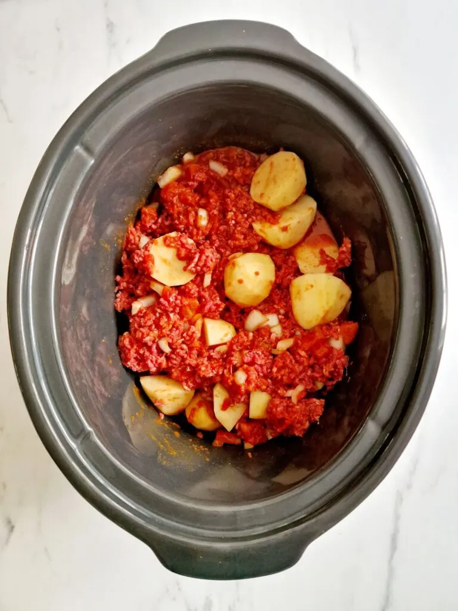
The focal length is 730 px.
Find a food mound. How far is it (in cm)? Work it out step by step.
Pixel: (235, 298)
Opposite edges: (220, 149), (250, 447)
Apparent size = √((250 − 220)² + (447 − 149)²) = 300 px
Real size ≈ 20.5 cm
Depth = focal length × real size ÷ apparent size = 730 × 20.5 ÷ 300 = 49.9 cm
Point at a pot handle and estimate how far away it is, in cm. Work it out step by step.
Pixel: (229, 556)
Opposite edges: (158, 557), (301, 555)
Apparent size = √((301 − 158)² + (557 − 555)²) = 143 px
Real size ≈ 8.3 cm
Depth = focal length × real size ÷ apparent size = 730 × 8.3 ÷ 143 = 42.4 cm
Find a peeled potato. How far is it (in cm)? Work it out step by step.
Pixel: (288, 224)
Opposite edges: (264, 240), (315, 205)
Apparent size = √((315 − 264)² + (240 − 205)²) = 62 px
Real size ≈ 4.3 cm
Depth = focal length × real size ÷ apparent size = 730 × 4.3 ÷ 62 = 50.6 cm
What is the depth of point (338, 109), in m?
0.435
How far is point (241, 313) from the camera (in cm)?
51.1
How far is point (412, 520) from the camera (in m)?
0.539
